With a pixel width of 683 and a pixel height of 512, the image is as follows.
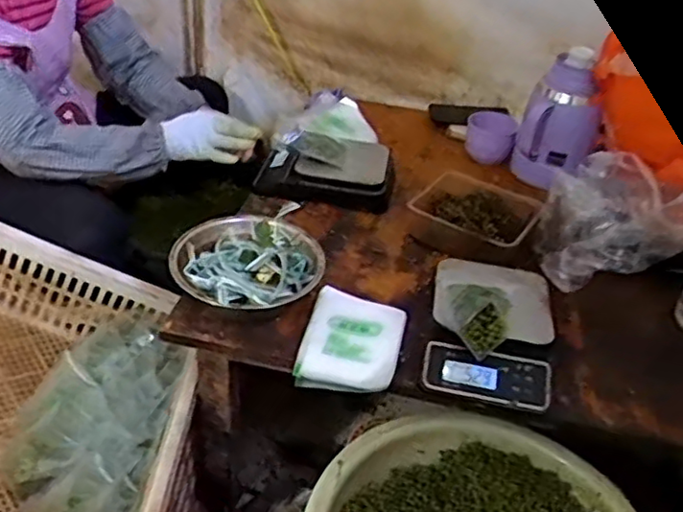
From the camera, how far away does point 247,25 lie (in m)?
1.352

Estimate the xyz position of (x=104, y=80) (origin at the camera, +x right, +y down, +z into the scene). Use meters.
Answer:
(-0.449, -0.333, 1.252)

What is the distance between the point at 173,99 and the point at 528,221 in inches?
26.35

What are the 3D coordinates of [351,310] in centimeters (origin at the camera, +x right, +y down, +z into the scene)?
(1.3, 6.9, 84.0)

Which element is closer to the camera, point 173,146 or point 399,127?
point 173,146

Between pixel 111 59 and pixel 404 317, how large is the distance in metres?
0.773

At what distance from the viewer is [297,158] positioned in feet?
3.491

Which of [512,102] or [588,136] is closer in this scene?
[588,136]

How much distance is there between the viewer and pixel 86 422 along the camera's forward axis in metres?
0.821

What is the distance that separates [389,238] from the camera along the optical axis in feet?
3.315

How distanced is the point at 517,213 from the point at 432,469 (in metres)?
0.411

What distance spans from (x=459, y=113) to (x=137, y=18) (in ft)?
2.318

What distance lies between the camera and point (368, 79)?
1.419 metres

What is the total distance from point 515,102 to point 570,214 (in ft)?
2.520

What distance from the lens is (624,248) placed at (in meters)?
0.856

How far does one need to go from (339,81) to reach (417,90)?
0.560ft

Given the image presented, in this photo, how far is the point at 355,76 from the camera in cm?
142.1

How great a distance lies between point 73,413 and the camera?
816 mm

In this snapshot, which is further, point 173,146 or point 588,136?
point 588,136

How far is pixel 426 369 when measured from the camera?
76.9 centimetres

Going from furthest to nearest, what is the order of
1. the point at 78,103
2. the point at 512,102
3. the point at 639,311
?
the point at 512,102 > the point at 78,103 > the point at 639,311

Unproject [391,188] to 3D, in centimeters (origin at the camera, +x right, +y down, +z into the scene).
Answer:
(8.8, -11.8, 115.5)

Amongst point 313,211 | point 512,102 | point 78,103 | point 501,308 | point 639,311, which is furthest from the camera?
point 512,102
